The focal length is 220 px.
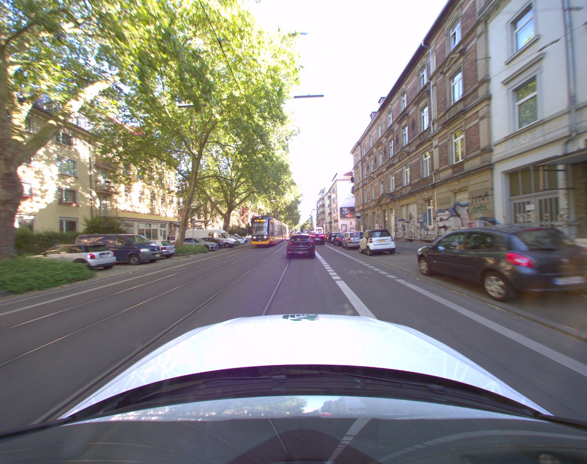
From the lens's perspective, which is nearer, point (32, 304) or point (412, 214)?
point (32, 304)

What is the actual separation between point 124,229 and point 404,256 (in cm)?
2579

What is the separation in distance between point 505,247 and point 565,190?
23.8 ft

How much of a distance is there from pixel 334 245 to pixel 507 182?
15.1 meters

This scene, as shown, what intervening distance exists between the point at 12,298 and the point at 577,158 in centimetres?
1915

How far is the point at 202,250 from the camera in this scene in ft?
67.6

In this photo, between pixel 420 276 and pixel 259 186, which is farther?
pixel 259 186

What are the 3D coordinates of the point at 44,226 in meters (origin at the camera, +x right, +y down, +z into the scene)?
(-21.69, -0.36, 18.82)

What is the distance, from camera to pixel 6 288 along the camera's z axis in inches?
275

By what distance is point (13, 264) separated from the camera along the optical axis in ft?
26.3

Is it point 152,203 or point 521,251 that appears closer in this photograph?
point 521,251

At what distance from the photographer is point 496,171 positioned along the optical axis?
36.7ft

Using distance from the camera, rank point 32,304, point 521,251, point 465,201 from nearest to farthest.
point 521,251, point 32,304, point 465,201

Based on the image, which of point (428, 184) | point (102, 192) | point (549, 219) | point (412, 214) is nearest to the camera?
point (549, 219)

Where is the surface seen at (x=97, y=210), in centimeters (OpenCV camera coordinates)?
(-2166, -215, 2381)

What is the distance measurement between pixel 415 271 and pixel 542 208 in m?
7.01

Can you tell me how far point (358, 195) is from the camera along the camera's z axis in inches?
1476

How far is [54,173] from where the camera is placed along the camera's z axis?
1975 centimetres

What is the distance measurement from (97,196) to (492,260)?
32.6 meters

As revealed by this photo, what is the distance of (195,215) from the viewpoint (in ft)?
147

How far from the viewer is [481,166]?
38.9 ft

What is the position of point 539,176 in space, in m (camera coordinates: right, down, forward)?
(10.40, -2.31, 9.46)

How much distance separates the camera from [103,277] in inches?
393
